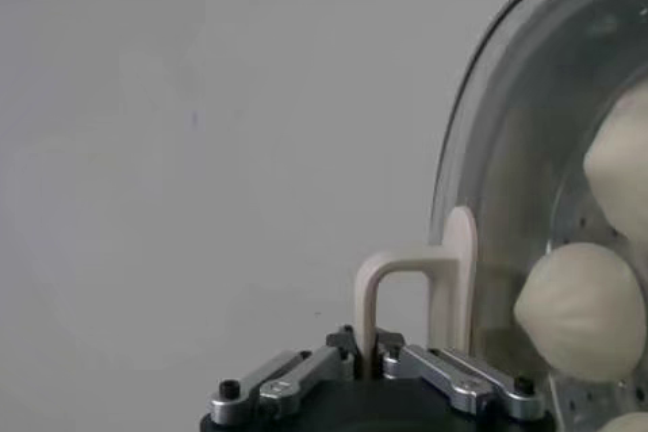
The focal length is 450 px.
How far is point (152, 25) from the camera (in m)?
0.484
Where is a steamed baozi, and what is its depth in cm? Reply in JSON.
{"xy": [581, 305], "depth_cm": 23.0}
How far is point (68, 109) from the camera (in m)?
0.497
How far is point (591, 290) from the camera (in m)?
0.229
